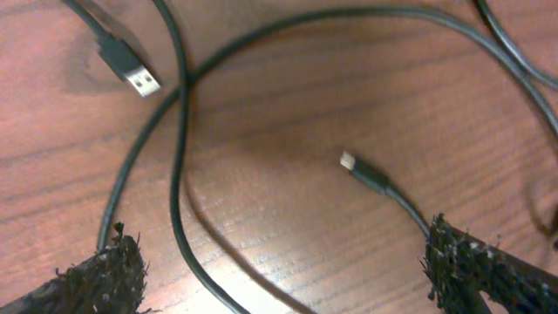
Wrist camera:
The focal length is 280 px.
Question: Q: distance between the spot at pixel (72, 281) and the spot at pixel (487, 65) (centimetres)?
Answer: approx 20.6 centimetres

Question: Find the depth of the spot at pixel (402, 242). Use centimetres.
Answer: Maybe 15.7 centimetres.

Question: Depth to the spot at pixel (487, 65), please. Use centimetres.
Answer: About 15.6 centimetres.

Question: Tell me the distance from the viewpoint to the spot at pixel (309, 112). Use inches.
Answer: Around 6.1 inches.

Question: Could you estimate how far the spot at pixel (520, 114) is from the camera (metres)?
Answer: About 0.157 metres.

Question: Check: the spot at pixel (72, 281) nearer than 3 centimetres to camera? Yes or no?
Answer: no

